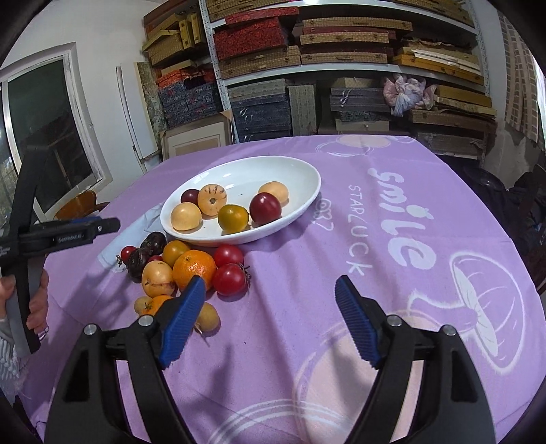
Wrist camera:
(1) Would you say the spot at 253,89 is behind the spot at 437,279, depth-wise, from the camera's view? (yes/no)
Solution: yes
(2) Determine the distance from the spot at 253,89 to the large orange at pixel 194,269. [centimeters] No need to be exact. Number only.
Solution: 137
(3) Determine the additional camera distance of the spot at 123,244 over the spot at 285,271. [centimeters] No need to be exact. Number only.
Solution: 8
